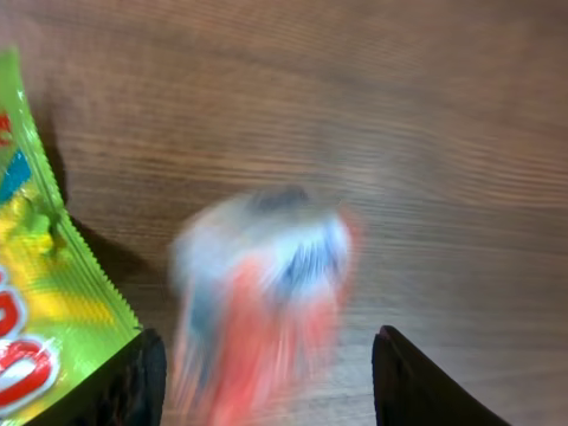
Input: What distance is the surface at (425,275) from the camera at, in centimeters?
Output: 23.8
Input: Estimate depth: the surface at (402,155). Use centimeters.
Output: 21.2
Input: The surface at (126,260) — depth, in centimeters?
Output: 17.1
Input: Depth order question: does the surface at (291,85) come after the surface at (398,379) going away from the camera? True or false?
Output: True
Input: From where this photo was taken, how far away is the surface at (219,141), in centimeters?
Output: 17.5
